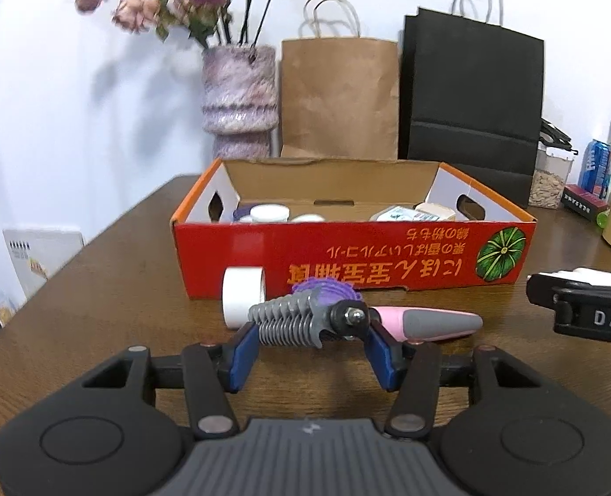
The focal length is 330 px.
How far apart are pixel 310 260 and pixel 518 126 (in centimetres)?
47.1

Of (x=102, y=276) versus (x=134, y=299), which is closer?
(x=134, y=299)

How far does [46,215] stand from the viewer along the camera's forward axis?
2.400ft

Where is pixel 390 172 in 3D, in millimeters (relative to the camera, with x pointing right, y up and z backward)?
(123, 110, -458)

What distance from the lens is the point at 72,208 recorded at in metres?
0.715

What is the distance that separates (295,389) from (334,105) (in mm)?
468

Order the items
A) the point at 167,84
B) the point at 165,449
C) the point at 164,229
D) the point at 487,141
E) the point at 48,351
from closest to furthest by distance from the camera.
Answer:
the point at 165,449, the point at 48,351, the point at 164,229, the point at 487,141, the point at 167,84

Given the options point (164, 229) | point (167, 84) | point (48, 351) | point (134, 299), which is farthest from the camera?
point (167, 84)

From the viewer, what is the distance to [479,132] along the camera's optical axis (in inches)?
18.53

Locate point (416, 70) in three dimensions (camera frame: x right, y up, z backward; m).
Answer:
(0.173, 0.279, -0.442)

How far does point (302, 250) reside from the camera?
249 millimetres

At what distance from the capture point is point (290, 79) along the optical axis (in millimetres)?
524

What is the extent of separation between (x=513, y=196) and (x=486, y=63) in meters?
0.244

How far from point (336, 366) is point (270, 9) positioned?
607 mm

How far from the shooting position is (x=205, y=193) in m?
0.323

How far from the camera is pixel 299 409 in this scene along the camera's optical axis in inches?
6.93

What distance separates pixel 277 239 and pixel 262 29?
49.2 centimetres

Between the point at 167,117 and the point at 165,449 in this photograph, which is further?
the point at 167,117

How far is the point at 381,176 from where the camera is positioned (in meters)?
0.460

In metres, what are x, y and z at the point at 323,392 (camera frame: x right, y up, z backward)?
(0.011, -0.089, -0.187)

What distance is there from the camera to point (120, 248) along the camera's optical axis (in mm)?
345

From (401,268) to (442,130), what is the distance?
328 millimetres

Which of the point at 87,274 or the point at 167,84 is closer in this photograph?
the point at 87,274
